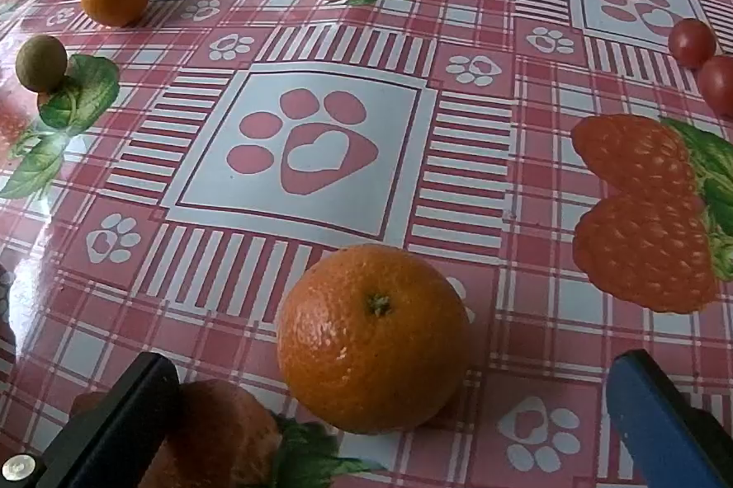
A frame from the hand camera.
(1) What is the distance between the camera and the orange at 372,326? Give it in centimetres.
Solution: About 9.0 centimetres from the camera.
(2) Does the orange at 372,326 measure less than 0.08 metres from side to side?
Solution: yes
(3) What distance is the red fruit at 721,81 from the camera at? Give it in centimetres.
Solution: It's 15.5 centimetres away.
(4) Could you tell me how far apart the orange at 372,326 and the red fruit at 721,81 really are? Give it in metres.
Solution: I get 0.158 metres.
